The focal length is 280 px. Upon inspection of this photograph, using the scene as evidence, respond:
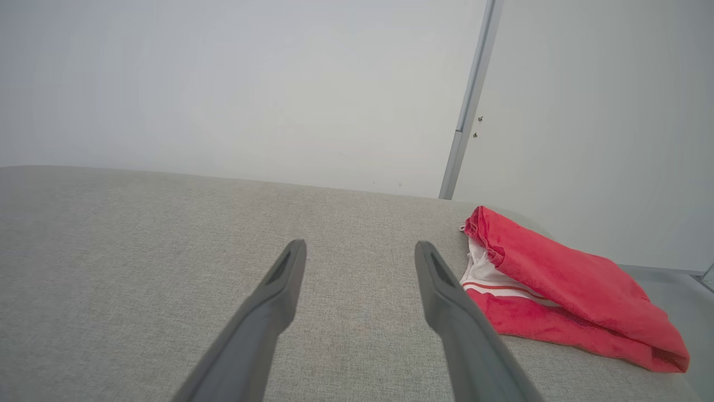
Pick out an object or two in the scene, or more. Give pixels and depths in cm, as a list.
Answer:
- garment [558, 290]: 24.7 cm

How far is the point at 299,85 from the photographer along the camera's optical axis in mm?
590

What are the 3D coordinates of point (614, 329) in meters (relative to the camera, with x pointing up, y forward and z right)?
(-0.119, 0.242, 0.240)

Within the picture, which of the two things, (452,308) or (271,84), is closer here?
(452,308)

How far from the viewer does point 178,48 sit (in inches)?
21.86

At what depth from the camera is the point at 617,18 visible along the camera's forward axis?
0.602 metres

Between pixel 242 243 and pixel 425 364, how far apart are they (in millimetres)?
223

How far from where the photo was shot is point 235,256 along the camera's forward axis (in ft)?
0.962

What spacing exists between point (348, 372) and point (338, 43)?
1.872 ft

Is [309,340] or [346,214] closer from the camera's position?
[309,340]

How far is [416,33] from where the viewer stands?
55.1 centimetres

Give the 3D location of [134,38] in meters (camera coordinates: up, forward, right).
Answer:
(0.334, 0.544, -0.454)

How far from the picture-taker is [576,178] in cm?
76.1

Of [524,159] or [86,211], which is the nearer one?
[86,211]

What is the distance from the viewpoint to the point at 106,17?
52.4cm

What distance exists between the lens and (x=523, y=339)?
24.5 centimetres

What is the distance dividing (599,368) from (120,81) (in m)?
0.903

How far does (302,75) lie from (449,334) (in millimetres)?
606
